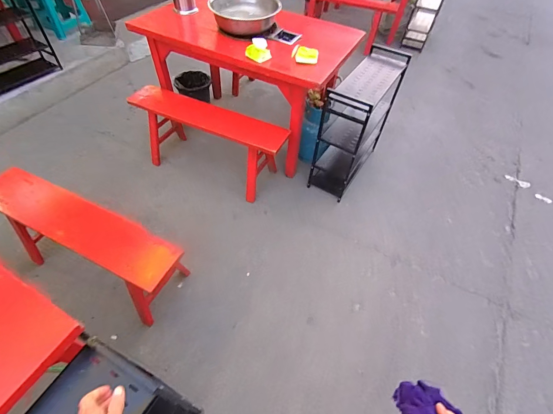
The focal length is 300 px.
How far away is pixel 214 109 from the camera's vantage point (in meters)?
1.725

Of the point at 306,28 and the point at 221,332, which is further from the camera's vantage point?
the point at 306,28

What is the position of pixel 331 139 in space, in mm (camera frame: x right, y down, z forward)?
(303, -374, 1669)

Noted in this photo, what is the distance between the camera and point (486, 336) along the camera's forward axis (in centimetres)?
133.6

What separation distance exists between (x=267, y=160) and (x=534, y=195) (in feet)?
5.419

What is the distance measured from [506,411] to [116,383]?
4.761ft

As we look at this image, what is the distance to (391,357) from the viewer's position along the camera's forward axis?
1.265 m

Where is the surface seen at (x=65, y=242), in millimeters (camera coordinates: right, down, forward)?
(-835, 142, 1144)

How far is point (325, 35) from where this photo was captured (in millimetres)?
1663

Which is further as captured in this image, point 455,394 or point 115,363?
point 455,394

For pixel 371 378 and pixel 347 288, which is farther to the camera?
pixel 347 288

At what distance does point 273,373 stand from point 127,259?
772mm

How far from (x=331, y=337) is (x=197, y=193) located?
110.7 centimetres

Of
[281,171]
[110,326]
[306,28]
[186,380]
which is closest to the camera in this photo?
[186,380]

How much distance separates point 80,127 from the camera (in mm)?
2113

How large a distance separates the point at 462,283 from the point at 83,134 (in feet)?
8.306

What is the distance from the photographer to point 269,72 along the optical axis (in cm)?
143.4

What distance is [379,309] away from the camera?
55.36 inches

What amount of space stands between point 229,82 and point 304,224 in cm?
141.2

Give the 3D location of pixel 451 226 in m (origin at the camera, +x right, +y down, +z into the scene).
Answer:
(1.008, 0.115, 1.720)

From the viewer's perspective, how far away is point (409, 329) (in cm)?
135.0

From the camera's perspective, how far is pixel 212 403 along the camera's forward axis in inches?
44.65

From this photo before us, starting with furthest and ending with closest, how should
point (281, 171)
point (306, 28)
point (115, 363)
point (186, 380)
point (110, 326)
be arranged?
point (281, 171), point (306, 28), point (110, 326), point (186, 380), point (115, 363)
